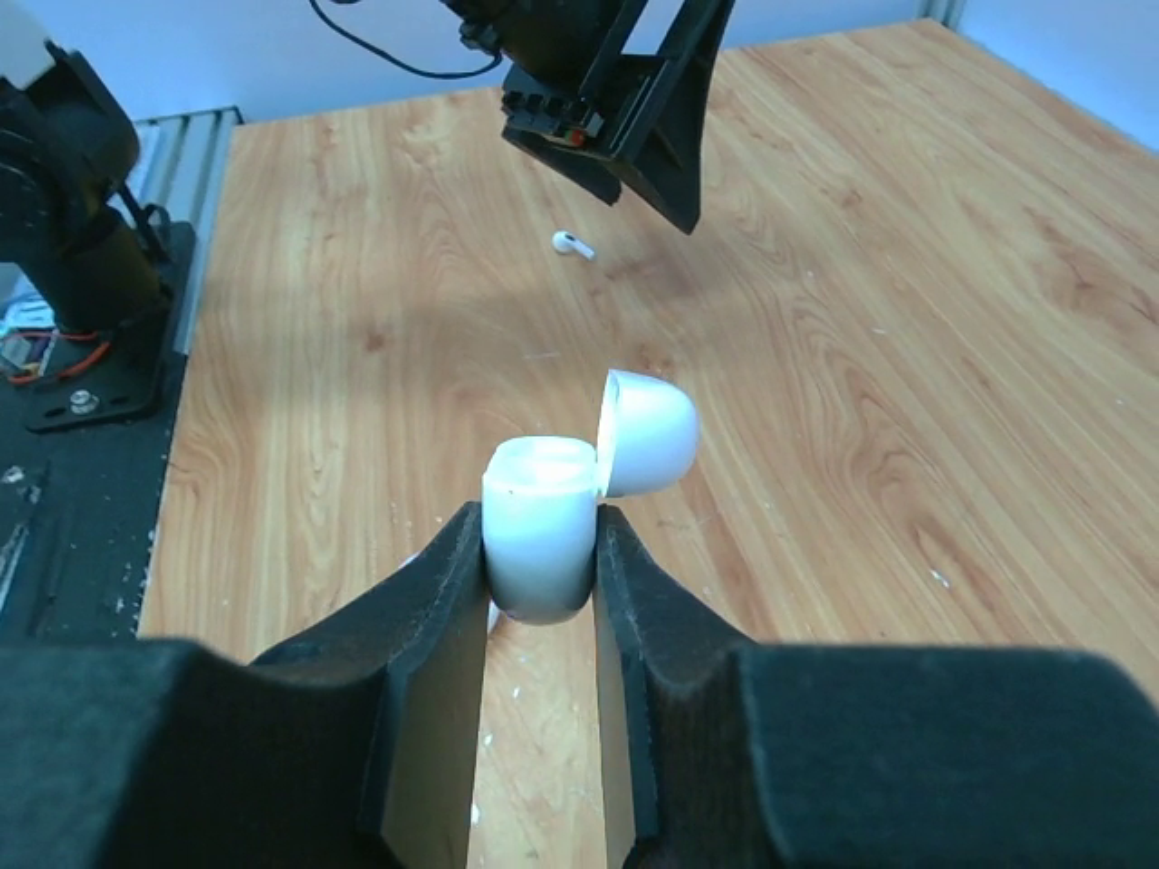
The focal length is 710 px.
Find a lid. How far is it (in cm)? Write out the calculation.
Location: (649, 424)
Opposite edges: (639, 494), (656, 379)
Span in the image = √((656 - 639)² + (494 - 379)²) = 116 px
True span ≈ 2.1 cm
Distance from the camera = focal length · true span / span in the image = 710 · 2.1 / 116 = 12.9 cm
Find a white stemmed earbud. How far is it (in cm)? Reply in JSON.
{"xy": [565, 243], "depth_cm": 47.8}
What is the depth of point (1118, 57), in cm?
57.7
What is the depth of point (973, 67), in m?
0.644
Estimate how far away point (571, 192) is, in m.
0.535
